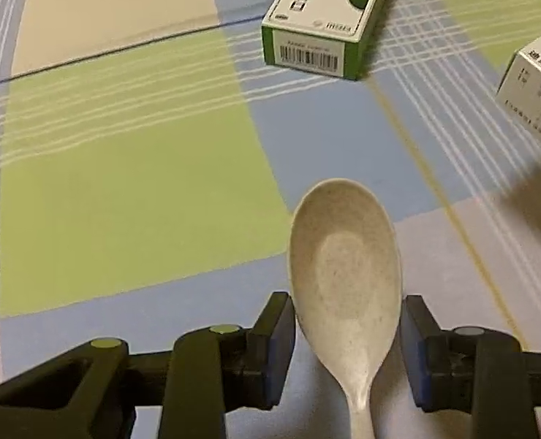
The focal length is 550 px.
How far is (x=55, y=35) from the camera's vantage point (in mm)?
341

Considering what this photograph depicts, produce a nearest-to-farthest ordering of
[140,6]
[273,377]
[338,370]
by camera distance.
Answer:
[273,377] → [338,370] → [140,6]

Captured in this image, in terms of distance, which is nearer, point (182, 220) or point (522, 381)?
point (522, 381)

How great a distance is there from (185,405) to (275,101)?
0.230 m

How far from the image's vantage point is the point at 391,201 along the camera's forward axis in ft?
0.818

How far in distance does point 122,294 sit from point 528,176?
20.2 cm

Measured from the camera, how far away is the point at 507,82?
0.564 feet

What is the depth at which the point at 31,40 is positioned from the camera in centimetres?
34.1

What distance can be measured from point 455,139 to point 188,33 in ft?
0.577

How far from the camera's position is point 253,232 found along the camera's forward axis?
247 millimetres

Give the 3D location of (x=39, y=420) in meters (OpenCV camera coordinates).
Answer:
(-0.034, 0.029, 0.071)

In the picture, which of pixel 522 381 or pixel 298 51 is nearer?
pixel 522 381

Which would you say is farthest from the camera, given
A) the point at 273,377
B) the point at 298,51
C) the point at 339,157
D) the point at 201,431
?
the point at 298,51

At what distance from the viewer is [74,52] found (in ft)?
1.076

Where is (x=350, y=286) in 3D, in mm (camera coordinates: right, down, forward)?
(23, 20, 159)

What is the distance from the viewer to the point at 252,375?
0.107 meters

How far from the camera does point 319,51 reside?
286mm

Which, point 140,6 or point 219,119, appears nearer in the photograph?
point 219,119

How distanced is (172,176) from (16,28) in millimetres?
197

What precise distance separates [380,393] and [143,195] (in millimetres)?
145

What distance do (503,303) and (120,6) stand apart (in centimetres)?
30.6

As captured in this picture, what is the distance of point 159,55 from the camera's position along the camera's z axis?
1.047 ft

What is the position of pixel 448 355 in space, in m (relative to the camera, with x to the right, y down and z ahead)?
(0.036, 0.029, 0.107)
